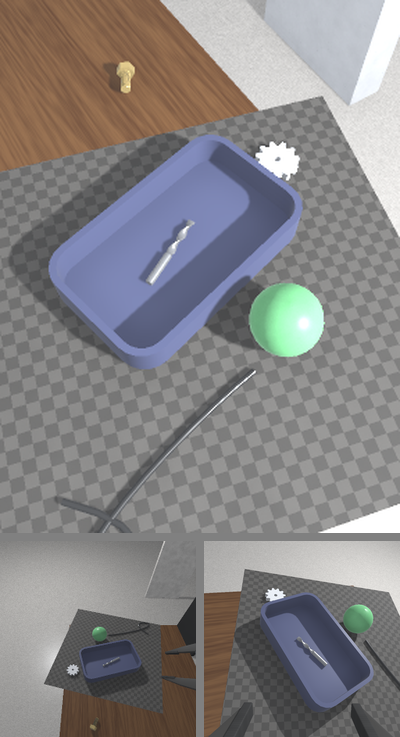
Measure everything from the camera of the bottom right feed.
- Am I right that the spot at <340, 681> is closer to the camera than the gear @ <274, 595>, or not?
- Yes
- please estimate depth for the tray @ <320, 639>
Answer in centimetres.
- 39.4 centimetres
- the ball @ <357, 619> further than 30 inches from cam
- No
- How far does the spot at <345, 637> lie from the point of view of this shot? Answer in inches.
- 14.7 inches
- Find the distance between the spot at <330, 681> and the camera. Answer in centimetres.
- 34.5 centimetres
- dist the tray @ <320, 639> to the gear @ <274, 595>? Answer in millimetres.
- 153 millimetres
